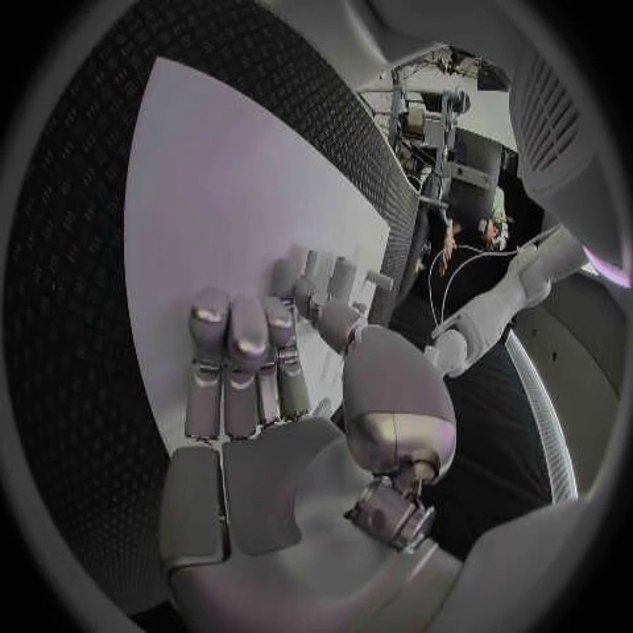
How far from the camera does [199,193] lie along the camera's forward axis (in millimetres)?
70

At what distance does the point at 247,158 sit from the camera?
82mm

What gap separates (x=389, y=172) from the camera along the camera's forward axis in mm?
254

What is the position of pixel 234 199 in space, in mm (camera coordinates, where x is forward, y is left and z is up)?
(86, 44, 52)

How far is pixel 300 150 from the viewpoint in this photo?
10.7 cm

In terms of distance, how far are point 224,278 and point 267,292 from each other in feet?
0.120

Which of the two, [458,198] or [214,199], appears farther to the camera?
[458,198]

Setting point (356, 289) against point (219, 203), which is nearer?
point (219, 203)

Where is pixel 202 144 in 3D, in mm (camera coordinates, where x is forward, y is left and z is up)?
(61, 53, 67)

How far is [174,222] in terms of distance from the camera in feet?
0.215

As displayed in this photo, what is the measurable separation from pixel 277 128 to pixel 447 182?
1.321 meters

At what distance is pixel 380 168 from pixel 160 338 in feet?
0.990

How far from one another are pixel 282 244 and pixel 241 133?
0.221 feet

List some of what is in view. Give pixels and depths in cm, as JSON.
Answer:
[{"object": "board", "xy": [198, 198], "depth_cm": 7.1}]

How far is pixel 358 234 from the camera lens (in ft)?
0.709

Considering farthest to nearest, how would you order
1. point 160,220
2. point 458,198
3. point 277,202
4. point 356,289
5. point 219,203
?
point 458,198 > point 356,289 > point 277,202 > point 219,203 > point 160,220

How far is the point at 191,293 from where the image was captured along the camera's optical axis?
8.4 cm

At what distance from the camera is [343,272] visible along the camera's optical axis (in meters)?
0.161
